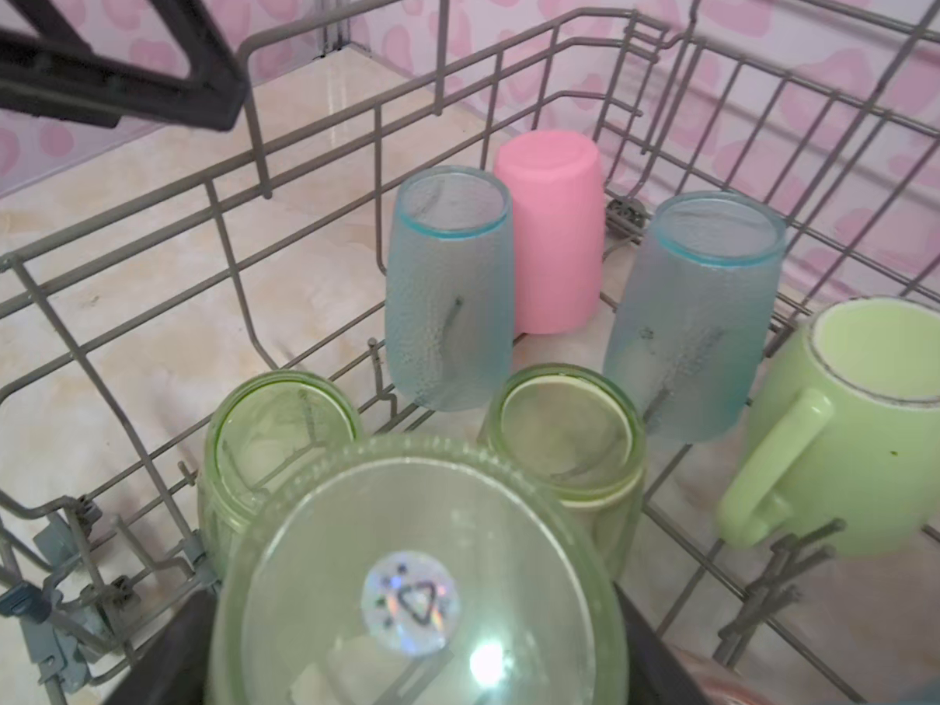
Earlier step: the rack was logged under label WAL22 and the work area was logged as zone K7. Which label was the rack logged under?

Label WAL22

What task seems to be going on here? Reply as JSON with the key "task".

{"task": "loading or unloading cups and glasses in a dish rack"}

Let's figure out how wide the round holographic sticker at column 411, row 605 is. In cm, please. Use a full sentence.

The width across the round holographic sticker at column 411, row 605 works out to 1.3 cm.

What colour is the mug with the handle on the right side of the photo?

The mug is light green.

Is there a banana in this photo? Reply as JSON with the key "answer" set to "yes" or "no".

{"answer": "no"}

